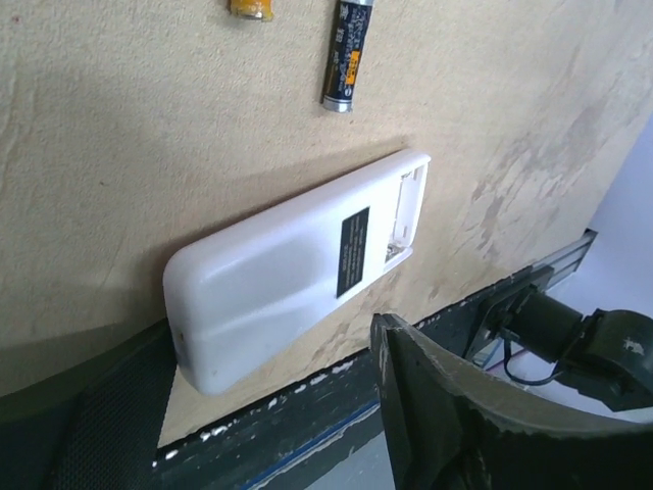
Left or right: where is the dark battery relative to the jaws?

right

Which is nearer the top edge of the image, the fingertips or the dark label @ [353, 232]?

the dark label @ [353, 232]

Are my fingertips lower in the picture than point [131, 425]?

no

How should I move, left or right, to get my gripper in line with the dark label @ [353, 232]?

right

